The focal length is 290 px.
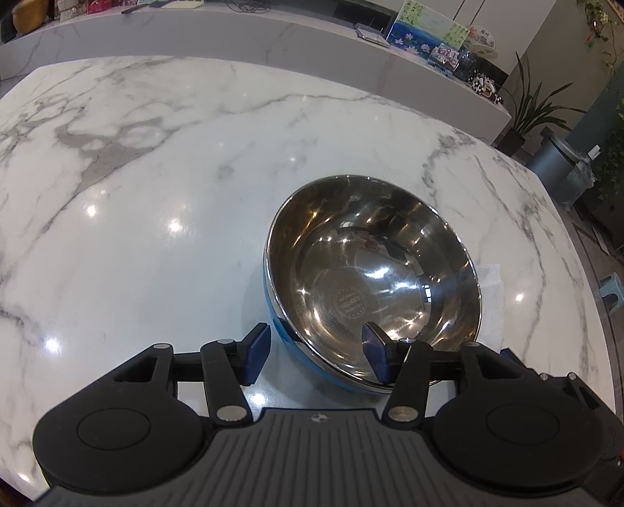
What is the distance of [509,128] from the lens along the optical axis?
4.522ft

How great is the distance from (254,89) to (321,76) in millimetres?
1061

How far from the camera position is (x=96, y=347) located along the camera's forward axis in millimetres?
139

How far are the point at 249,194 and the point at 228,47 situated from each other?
49.68 inches

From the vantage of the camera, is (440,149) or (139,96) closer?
(139,96)

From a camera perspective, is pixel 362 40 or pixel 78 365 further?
pixel 362 40

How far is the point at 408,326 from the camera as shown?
0.166 metres

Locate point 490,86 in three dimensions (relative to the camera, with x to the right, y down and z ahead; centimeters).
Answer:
(94.4, -94.6, 116.9)

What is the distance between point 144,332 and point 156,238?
0.071 metres

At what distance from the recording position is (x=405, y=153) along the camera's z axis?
1.147 ft

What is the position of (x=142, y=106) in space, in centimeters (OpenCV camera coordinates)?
(-20.7, -18.2, 26.4)

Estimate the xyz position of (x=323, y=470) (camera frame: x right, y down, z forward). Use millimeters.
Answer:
(1, 39, 44)

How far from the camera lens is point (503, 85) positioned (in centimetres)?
126.8

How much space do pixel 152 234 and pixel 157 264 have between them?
27 millimetres

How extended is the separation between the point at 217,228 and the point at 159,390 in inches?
6.41

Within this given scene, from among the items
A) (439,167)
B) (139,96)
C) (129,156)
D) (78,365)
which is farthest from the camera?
(439,167)

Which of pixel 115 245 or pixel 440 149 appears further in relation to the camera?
pixel 440 149

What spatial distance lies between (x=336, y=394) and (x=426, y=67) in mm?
1462

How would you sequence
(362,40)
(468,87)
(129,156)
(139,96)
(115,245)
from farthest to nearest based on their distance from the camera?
(468,87) > (362,40) > (139,96) > (129,156) > (115,245)

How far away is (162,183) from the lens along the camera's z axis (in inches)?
8.57

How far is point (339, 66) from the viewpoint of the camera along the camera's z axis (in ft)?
3.718

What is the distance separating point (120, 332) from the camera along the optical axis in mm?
151

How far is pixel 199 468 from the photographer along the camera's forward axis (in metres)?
0.041
